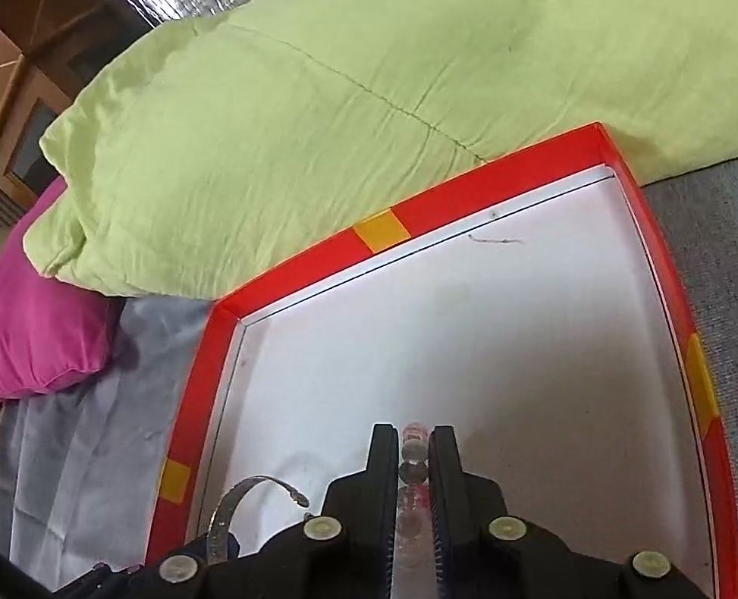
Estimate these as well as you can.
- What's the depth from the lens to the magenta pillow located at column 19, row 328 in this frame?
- It's 454 mm away.
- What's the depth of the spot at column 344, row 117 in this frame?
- It's 213 mm away.
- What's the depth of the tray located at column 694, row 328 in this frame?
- It's 101 mm away.
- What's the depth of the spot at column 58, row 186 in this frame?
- It's 555 mm away.
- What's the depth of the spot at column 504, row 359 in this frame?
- It's 168 mm away.
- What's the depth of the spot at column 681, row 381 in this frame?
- It's 119 mm away.
